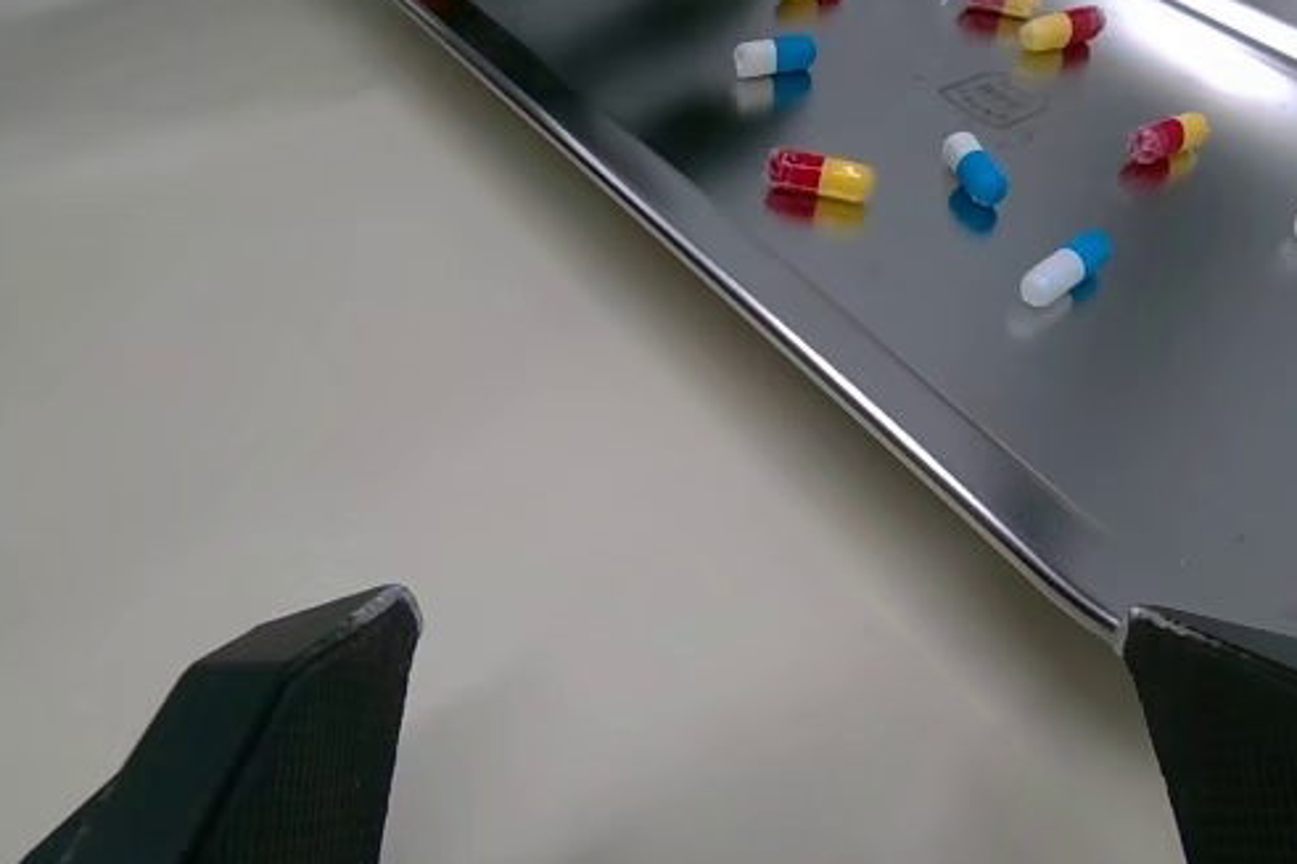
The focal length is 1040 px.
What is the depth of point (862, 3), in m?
0.26
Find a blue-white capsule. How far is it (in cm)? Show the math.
Position in the image: (780, 54)
Edges: (734, 62), (815, 49)
Apparent size = sqrt((815 - 734)**2 + (62 - 49)**2) = 82 px
True size ~ 1.9 cm
Depth = focal length * true size / apparent size = 1040 * 1.9 / 82 = 24.1 cm
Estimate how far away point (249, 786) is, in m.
0.06
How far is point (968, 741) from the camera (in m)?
0.13
